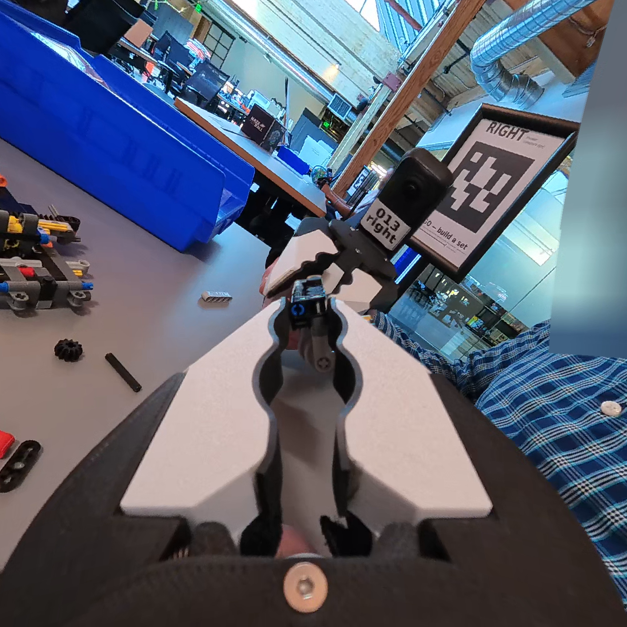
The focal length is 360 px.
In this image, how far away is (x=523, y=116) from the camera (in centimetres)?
70.9

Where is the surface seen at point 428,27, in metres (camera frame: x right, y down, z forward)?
(1.384, -3.414, 4.631)

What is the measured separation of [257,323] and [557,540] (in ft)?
0.29

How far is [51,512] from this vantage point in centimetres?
5.9

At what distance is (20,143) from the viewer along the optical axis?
0.37 m

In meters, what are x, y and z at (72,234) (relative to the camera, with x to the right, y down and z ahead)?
(-0.182, -0.058, 0.272)

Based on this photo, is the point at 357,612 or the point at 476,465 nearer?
the point at 357,612

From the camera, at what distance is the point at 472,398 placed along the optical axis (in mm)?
432

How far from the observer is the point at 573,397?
261 mm

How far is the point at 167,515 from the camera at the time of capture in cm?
5.9

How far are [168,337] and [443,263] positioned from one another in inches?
24.27

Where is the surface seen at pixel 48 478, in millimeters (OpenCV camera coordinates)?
(-114, 72, 147)

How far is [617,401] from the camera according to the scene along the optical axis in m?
0.24

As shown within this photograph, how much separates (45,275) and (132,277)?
0.08m

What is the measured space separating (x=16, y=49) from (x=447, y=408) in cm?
46.1

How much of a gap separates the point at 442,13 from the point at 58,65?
518.5 cm

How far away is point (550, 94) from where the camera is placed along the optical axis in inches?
158.28

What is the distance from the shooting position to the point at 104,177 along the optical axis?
1.239 ft

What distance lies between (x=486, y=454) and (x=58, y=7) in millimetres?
734
